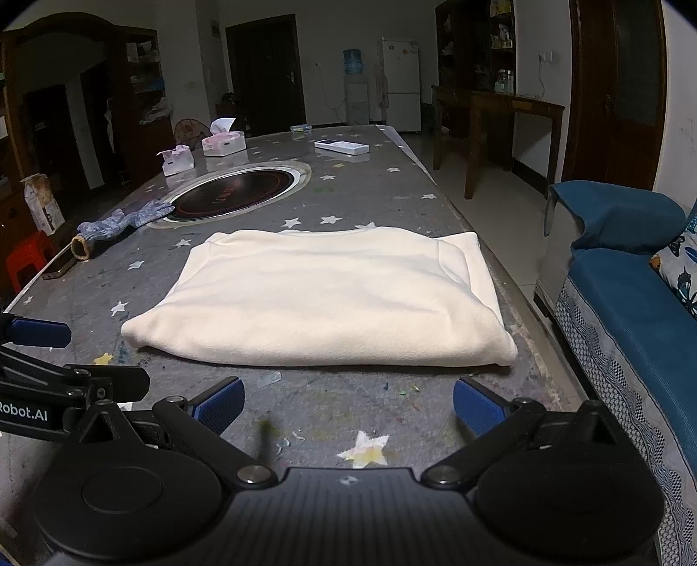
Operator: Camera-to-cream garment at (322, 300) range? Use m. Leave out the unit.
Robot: 0.22
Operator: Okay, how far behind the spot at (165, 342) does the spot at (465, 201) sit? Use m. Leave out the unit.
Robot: 1.87
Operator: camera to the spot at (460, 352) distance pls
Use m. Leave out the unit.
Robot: 0.17
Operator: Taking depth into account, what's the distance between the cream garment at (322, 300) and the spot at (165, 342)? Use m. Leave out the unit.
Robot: 0.12
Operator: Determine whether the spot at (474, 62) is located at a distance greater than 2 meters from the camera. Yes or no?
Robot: yes
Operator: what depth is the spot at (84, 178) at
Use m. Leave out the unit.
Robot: 3.21
